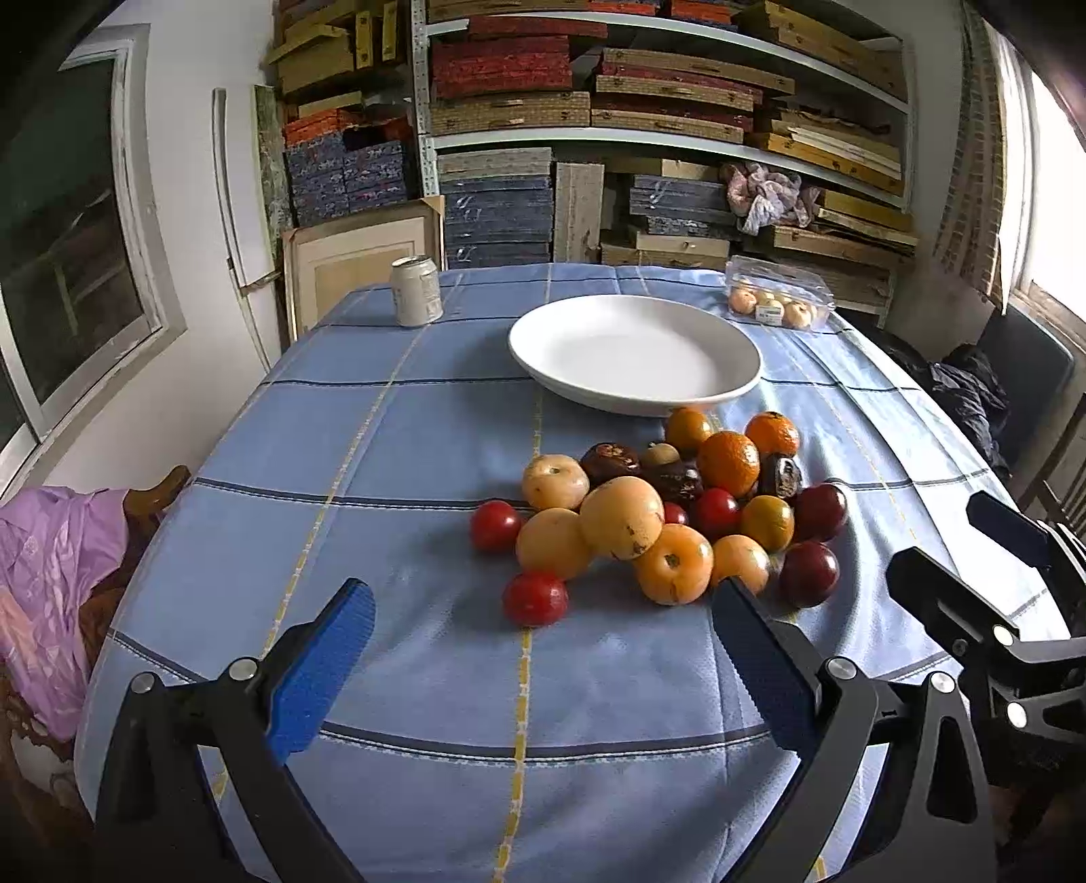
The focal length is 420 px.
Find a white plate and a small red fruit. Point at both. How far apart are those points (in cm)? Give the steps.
White plate: at (635, 354), depth ≈ 43.2 cm
Small red fruit: at (535, 598), depth ≈ 20.0 cm
Offset across the image ≈ 21.0 cm
Depth offset = 43.2 - 20.0 = 23.2 cm
Straight-line distance = √(offset across the image² + depth offset²) = √(21.0² + 23.2²) = 31.3 cm
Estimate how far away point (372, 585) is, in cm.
23.2
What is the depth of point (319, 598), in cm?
22.3
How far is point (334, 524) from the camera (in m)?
0.268
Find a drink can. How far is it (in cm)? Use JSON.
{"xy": [416, 291], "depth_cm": 48.2}
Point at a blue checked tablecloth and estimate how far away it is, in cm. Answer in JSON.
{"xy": [381, 435], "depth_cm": 34.2}
